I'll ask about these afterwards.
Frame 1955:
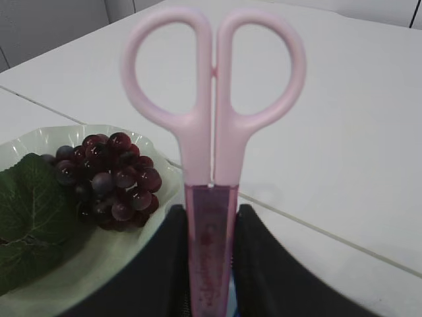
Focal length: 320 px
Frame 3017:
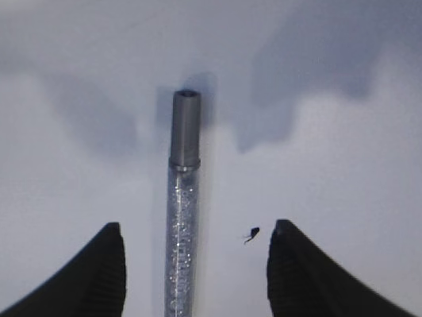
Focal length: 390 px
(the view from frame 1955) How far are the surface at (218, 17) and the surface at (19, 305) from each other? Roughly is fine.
Around 65 cm.

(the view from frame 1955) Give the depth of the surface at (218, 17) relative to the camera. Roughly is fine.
Around 72 cm.

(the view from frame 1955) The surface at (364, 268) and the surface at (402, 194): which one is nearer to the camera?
The surface at (364, 268).

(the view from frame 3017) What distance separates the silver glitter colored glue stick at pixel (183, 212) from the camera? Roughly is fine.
Around 18 cm.

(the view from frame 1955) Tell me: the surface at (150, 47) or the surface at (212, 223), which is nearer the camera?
The surface at (212, 223).

